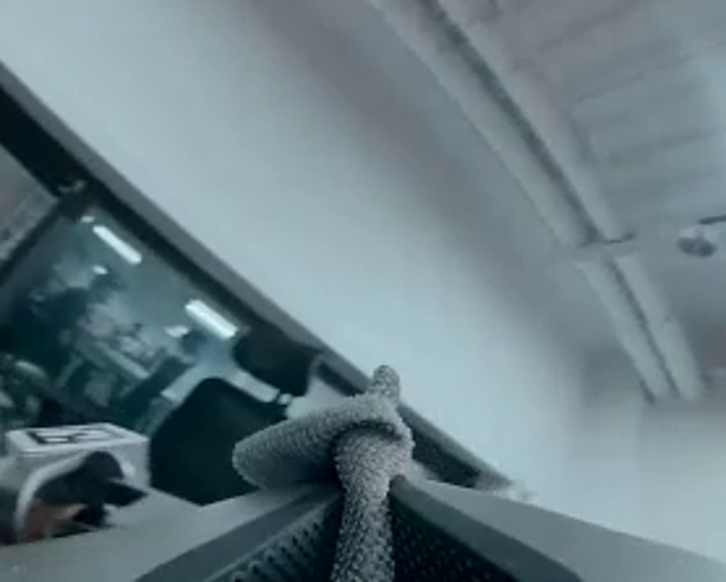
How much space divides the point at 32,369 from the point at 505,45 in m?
2.40

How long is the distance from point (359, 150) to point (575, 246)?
1.32 m

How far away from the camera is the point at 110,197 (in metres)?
1.60

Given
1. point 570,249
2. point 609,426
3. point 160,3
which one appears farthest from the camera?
point 609,426

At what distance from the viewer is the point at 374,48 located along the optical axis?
2169mm

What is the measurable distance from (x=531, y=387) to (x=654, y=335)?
2.943 feet

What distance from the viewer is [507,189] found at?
253.5cm

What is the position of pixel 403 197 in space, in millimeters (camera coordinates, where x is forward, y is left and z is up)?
(2167, -226, 525)

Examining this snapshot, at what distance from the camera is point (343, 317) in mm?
1917

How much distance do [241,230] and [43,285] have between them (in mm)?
909

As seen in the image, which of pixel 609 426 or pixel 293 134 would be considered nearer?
pixel 293 134

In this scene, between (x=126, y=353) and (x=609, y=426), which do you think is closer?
(x=126, y=353)

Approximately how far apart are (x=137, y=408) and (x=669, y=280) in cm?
335.8

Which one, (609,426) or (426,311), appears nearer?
(426,311)

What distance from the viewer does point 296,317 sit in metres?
1.79

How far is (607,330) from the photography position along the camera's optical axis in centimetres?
297.6

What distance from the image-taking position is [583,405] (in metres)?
2.99

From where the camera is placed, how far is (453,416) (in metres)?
2.23

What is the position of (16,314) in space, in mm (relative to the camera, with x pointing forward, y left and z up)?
(1363, 1463, -103)

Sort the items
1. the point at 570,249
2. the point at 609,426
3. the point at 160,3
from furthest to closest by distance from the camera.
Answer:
the point at 609,426
the point at 570,249
the point at 160,3

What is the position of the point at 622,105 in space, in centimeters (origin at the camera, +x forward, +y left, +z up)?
(183.3, -143.3, 102.0)

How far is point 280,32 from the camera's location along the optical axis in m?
1.87

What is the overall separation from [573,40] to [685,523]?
3045mm
